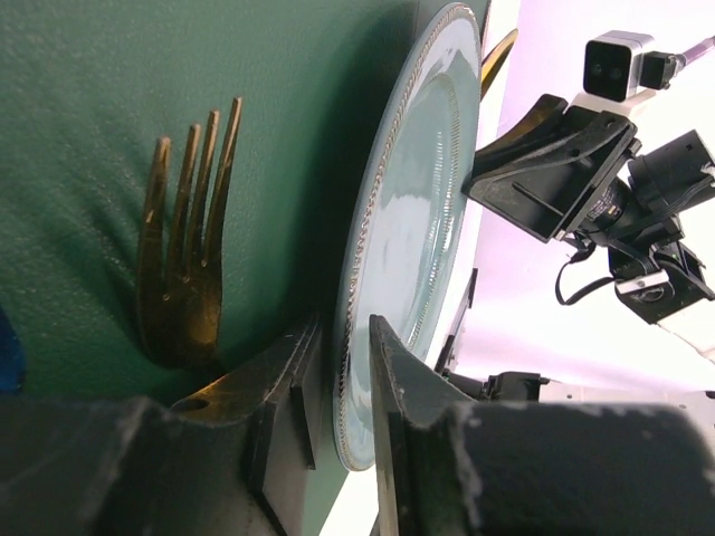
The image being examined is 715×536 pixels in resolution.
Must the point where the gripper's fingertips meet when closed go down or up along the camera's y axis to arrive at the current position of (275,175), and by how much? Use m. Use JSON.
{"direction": "up", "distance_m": 0.042}

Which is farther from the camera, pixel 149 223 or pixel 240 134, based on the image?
pixel 240 134

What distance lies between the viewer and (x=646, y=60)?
314 mm

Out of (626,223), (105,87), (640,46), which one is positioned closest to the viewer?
(105,87)

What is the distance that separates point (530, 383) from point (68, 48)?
0.624 metres

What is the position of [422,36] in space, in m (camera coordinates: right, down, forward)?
(0.020, -0.076, 0.140)

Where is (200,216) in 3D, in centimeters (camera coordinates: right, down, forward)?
(-3.3, -1.2, 9.0)

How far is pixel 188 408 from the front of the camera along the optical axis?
7.2cm

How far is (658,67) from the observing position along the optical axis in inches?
12.18

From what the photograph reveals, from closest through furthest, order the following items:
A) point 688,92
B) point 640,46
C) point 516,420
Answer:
1. point 516,420
2. point 640,46
3. point 688,92

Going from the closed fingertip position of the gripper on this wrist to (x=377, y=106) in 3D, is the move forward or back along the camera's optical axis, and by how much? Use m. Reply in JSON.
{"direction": "forward", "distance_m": 0.026}

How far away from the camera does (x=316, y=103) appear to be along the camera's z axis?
12.9 centimetres

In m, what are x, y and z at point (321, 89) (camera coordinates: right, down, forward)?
(-0.012, -0.054, 0.129)

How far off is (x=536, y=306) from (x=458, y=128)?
676 mm

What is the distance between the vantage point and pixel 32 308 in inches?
2.52

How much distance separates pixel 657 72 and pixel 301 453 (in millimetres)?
364

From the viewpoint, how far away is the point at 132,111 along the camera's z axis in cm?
7.2

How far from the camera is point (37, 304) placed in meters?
0.064

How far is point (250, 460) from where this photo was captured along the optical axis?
0.183 feet

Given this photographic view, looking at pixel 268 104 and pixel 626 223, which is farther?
pixel 626 223

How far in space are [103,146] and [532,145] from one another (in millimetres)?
323

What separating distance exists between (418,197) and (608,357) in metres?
0.774

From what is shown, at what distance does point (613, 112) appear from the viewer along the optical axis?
0.329 meters

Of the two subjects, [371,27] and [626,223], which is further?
[626,223]

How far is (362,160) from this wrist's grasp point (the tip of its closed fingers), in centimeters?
6.7

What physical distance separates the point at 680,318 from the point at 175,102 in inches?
18.38

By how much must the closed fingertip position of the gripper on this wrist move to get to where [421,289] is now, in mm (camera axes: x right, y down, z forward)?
(47, -4, 162)
